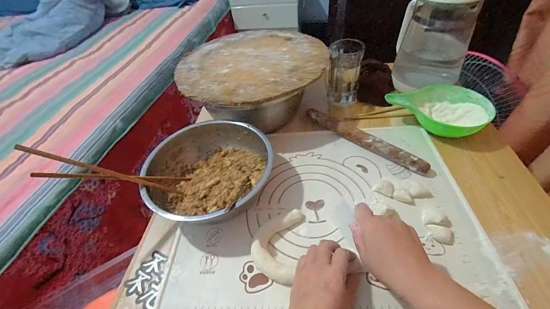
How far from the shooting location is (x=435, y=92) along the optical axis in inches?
22.80

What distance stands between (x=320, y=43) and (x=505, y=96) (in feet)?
1.83

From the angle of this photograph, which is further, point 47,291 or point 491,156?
point 47,291

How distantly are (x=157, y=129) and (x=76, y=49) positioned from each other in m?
0.66

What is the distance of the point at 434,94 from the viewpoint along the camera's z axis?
58.2cm

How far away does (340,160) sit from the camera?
527 millimetres

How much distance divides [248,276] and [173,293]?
4.48 inches

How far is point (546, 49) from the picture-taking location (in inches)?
25.88

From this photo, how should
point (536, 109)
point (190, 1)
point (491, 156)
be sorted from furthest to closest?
point (190, 1) → point (536, 109) → point (491, 156)

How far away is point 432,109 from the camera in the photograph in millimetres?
590

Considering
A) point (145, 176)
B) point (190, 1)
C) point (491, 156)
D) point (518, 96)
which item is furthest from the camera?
point (190, 1)

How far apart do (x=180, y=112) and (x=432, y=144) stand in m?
0.90

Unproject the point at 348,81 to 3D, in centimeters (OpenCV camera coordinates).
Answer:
(18.4, -18.2, 63.2)

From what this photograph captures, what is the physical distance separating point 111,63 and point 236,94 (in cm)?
89.5

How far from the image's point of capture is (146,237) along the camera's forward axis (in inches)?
17.96

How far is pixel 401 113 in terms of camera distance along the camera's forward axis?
58.1 centimetres

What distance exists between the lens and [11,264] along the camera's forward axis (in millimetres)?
538

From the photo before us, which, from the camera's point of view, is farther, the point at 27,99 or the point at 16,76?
the point at 16,76

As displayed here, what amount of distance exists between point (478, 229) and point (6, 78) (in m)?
1.59

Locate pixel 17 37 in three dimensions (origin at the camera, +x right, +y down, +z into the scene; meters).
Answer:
(-1.190, -0.544, 1.173)

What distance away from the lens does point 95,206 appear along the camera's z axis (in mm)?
736

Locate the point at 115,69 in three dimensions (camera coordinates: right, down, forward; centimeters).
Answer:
(-66.6, -35.4, 106.0)

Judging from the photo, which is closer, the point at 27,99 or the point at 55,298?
the point at 55,298
